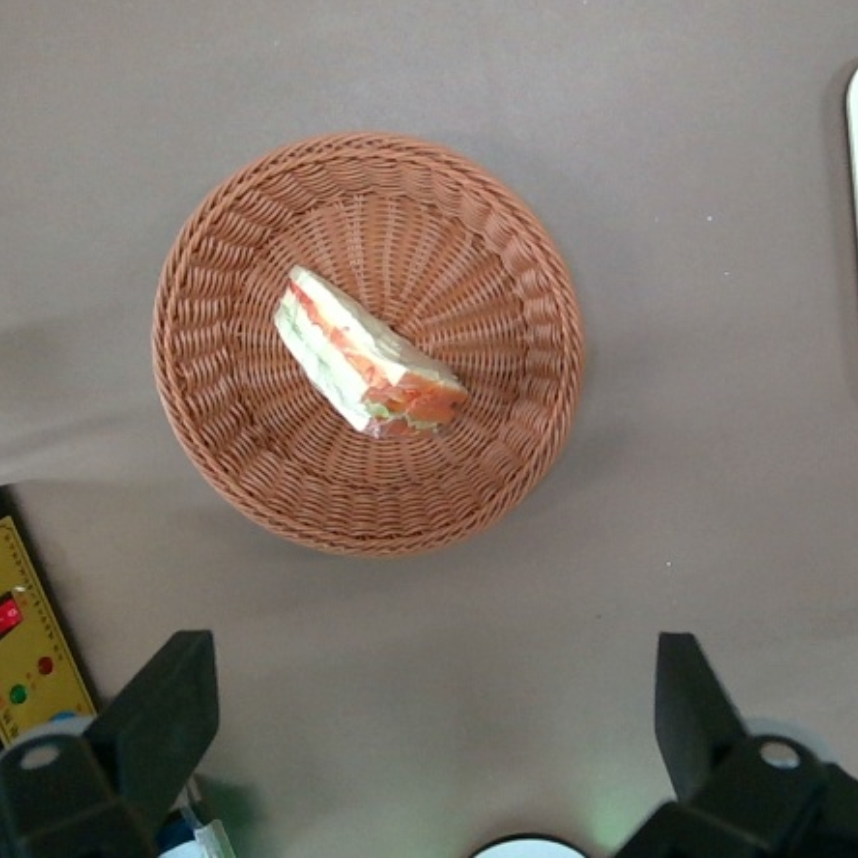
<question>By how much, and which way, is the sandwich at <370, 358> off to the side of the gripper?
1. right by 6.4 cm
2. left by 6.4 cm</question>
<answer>2</answer>
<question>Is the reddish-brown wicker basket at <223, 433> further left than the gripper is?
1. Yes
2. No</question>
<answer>1</answer>
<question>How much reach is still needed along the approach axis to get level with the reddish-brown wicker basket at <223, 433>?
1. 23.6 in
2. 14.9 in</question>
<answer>2</answer>
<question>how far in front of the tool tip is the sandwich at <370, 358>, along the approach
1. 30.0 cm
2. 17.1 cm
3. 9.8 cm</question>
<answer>1</answer>
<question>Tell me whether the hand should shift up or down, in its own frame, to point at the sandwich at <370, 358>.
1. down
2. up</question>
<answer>2</answer>
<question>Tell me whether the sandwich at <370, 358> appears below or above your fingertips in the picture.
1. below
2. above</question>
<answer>2</answer>
